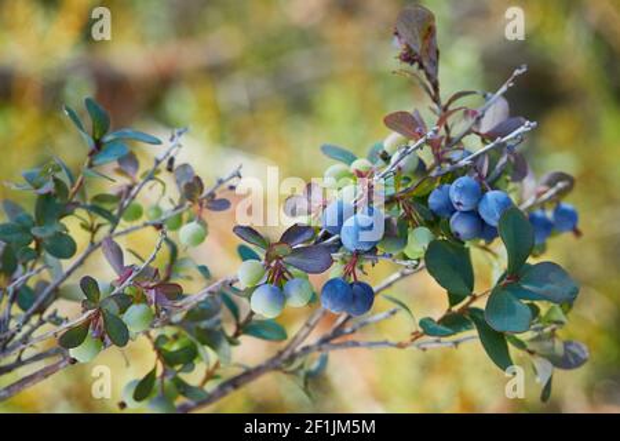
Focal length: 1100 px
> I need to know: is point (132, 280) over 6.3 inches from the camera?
yes
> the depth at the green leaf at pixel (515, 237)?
approximately 8.2 inches
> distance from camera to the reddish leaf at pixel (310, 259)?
approximately 7.9 inches
